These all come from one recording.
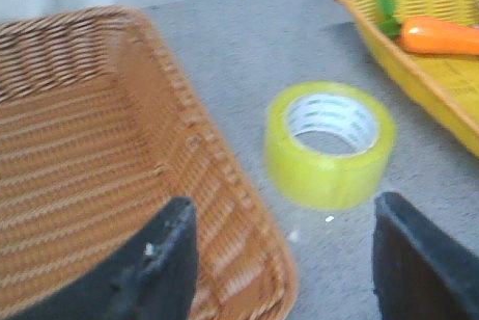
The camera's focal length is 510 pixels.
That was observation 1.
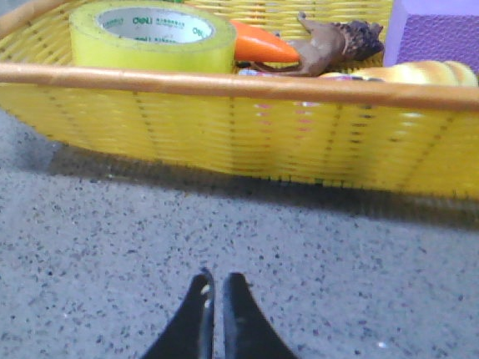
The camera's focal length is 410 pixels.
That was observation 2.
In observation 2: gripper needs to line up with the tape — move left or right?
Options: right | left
left
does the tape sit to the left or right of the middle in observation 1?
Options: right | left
right
